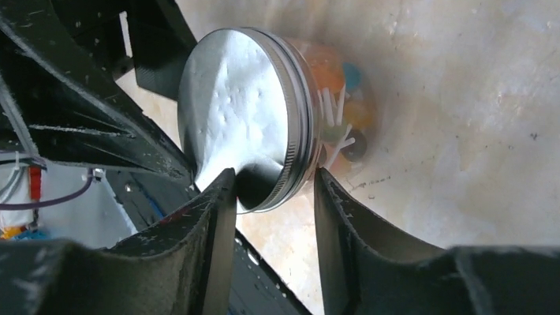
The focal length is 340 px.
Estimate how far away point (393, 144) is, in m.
0.17
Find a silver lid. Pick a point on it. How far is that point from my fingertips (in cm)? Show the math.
Where the fingertips would meet: pixel (277, 175), depth ≈ 14.9 cm
Silver lid: pixel (243, 109), depth ≈ 14.2 cm
Forward = object depth − fingertip depth = 14.2 − 14.9 = -0.7 cm
Right of the fingertips ≈ -1.4 cm
Down from the fingertips ≈ -2.8 cm
Distance = √(forward² + right² + down²) = √((-0.7)² + (-1.4)² + (-2.8)²) = 3.2 cm
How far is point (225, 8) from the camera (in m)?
0.26
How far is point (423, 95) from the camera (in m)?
0.16
